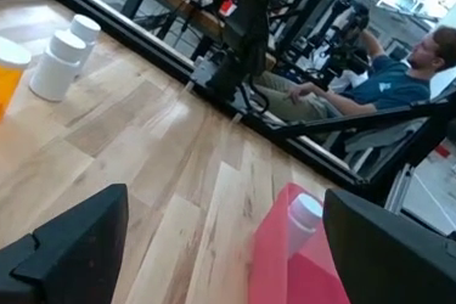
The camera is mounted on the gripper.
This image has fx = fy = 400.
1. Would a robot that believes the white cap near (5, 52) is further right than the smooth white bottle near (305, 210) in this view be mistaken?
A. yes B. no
A
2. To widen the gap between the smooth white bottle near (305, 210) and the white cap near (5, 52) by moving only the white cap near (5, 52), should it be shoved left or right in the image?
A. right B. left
B
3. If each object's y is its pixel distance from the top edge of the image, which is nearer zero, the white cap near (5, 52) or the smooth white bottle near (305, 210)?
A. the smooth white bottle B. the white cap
B
